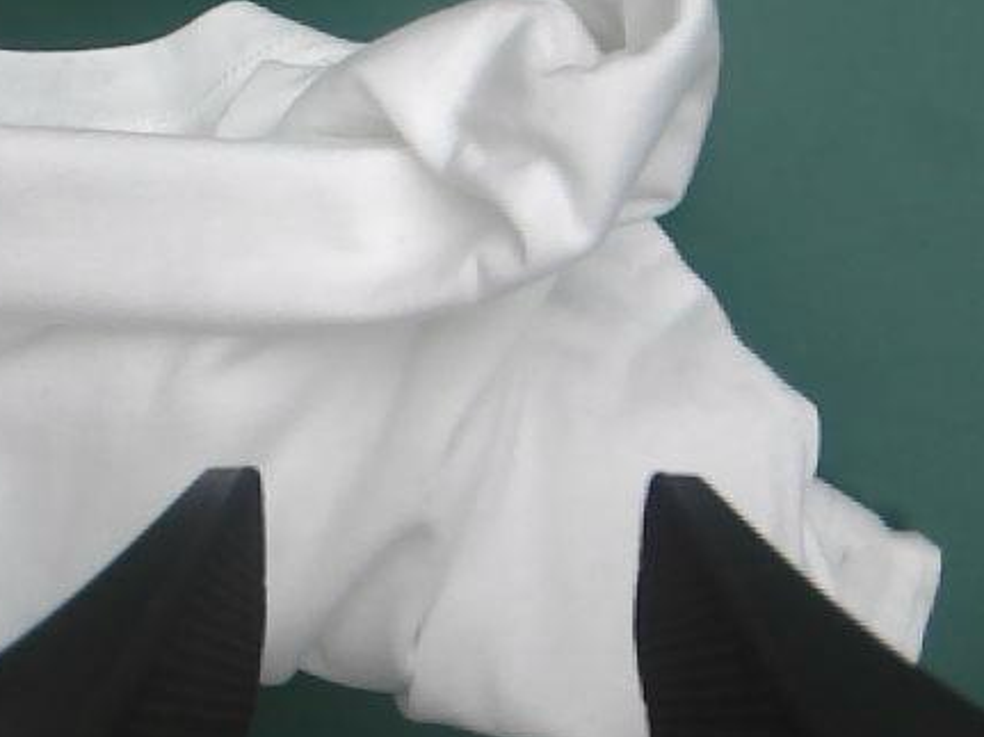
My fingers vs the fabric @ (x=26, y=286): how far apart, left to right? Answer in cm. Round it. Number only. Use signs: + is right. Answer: -8
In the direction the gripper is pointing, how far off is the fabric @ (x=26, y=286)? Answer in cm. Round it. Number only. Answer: 9
